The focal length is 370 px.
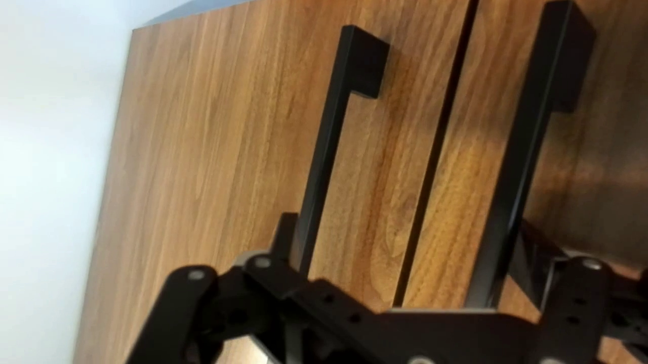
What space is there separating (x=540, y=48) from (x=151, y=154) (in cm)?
47.2

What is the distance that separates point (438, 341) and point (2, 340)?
77.4 centimetres

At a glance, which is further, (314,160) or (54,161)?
(54,161)

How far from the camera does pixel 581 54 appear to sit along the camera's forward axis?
0.142 m

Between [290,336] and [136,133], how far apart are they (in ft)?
1.739

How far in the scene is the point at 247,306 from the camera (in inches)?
4.48

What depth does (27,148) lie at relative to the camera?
55.7 cm

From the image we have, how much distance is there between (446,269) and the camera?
0.180m

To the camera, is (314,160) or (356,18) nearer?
(314,160)

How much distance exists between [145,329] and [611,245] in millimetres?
157

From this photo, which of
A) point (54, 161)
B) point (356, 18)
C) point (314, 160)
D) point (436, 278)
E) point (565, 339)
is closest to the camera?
point (565, 339)

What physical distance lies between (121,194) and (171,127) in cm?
18.6

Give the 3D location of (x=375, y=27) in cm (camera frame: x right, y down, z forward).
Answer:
(3.0, -9.6, 22.9)

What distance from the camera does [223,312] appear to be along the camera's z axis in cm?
11.1

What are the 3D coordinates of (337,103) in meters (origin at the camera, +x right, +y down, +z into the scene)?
(0.006, -0.043, 0.201)

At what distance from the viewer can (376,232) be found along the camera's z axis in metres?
0.213

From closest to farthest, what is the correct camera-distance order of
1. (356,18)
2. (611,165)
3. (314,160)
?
(611,165)
(314,160)
(356,18)

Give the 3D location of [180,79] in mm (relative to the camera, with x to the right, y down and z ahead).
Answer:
(-175, -125, 444)

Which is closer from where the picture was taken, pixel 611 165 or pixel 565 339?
pixel 565 339

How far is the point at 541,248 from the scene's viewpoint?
127mm

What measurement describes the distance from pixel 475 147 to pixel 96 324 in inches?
25.28

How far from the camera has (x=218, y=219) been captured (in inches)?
13.73

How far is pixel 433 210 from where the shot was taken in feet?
0.618
